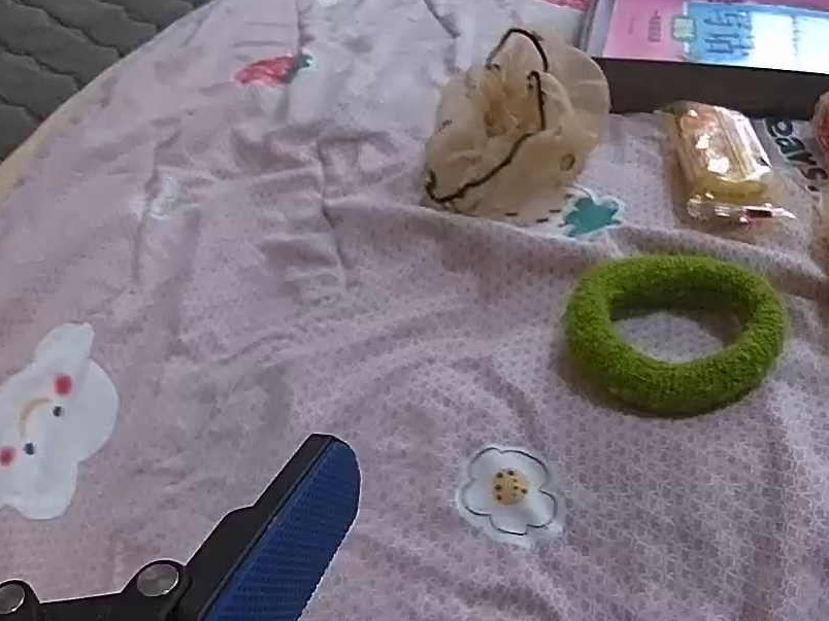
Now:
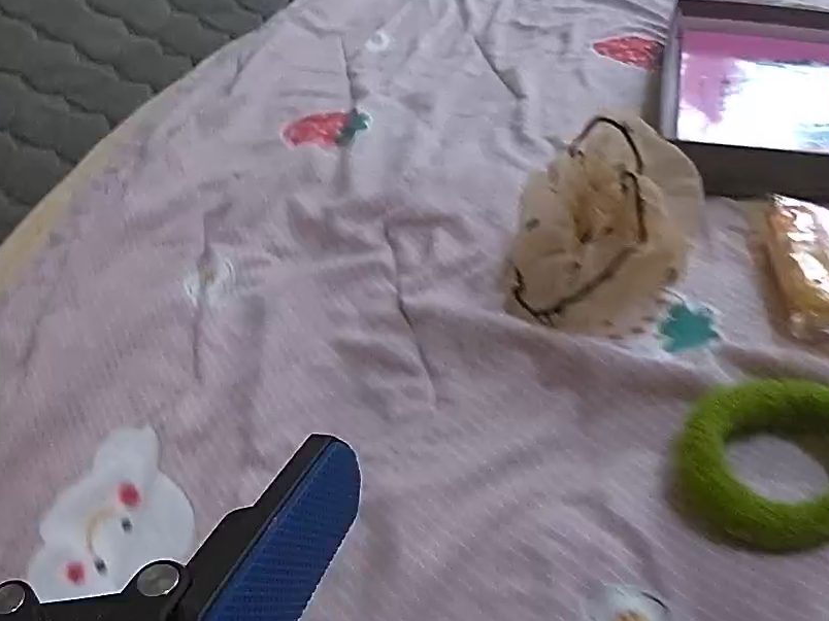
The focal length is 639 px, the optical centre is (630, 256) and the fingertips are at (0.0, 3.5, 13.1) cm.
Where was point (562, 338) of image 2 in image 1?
[463, 220]
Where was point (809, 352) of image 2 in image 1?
[710, 234]
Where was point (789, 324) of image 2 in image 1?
[688, 207]
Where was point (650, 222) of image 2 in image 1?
[551, 114]
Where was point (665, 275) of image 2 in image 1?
[564, 162]
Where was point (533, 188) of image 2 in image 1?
[449, 95]
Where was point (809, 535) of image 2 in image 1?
[697, 396]
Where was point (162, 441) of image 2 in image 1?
[97, 334]
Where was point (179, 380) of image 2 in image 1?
[118, 282]
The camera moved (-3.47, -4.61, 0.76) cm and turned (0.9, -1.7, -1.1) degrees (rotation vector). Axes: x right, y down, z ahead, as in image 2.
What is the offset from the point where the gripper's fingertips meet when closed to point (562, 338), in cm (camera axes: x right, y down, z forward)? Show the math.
Same point in image 1: (463, 220)
Lens distortion: small
With the camera's turn undone = (463, 220) rotated by (-0.9, 1.7, 1.1) degrees = (484, 227)
Shift in y = 227 - 338 = -111 px
Pixels from centre = 227 - 256 = -29 px
Depth = (focal length × move down - pixels from centre × move ahead) / shift = (639 × (-4.61) - (-29) × 0.76) / (-111) = (-2945.79 - (-22.04)) / (-111) = -2923.75 / (-111) = 26.3 cm
Right of the camera = (x - centre x) × depth / focal length = (562 - 630) × 26.3 / 639 = -2.8 cm
Down from the camera = (y - centre y) × depth / focal length = (338 - 256) × 26.3 / 639 = 3.4 cm
Offset = (right, down, depth) - fingertips = (-2.8, 3.4, 26.3) - (0.0, 3.5, 13.1) = (-2.8, -0.1, 13.2) cm
Between the fingers? no
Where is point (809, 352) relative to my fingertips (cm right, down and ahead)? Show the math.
Same point in image 1: (710, 234)
Lens distortion: small
With the camera's turn undone = (710, 234) rotated by (-0.9, 1.7, 1.1) degrees = (730, 246)
Shift in y = 246 - 352 = -106 px
Pixels from centre = 246 - 256 = -10 px
Depth = (focal length × move down - pixels from centre × move ahead) / shift = (639 × (-4.61) - (-10) × 0.76) / (-106) = (-2945.79 - (-7.6)) / (-106) = -2938.19 / (-106) = 27.7 cm
Right of the camera ≈ 8.1 cm
Down from the camera ≈ 4.3 cm
Offset = (right, down, depth) - fingertips = (8.1, 4.3, 27.7) - (0.0, 3.5, 13.1) = (8.1, 0.8, 14.6) cm
Between the fingers? no
